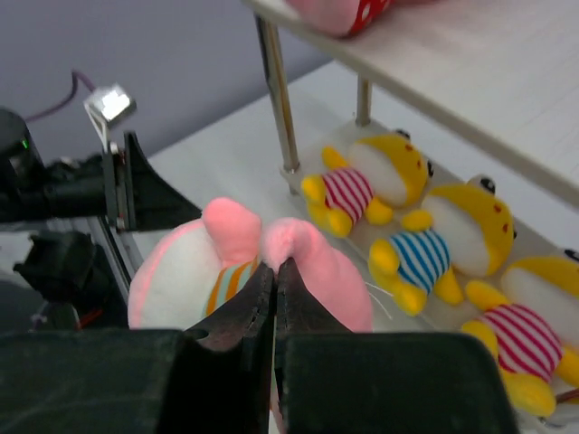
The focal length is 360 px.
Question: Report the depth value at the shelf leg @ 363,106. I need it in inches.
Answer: Maybe 23.7 inches.

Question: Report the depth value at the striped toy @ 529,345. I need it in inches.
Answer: Maybe 13.3 inches.

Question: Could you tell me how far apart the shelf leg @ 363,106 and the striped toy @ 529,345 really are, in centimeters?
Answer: Around 42.3 centimeters, point to point.

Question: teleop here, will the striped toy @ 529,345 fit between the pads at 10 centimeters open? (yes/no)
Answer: Yes.

